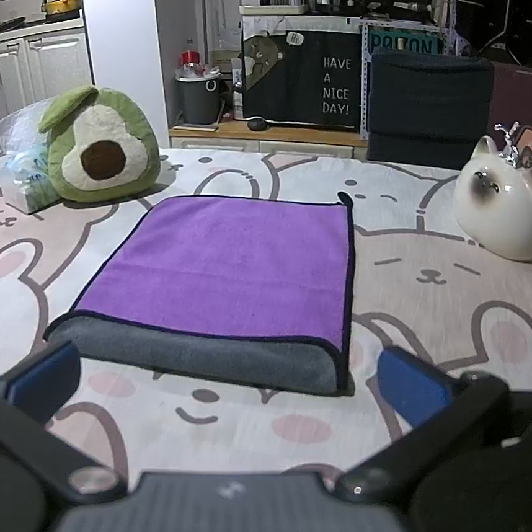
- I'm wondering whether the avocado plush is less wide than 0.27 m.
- yes
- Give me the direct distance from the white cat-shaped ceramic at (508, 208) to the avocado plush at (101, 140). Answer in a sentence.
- The distance is about 0.581 m.
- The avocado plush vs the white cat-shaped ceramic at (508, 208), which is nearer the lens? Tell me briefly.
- the white cat-shaped ceramic
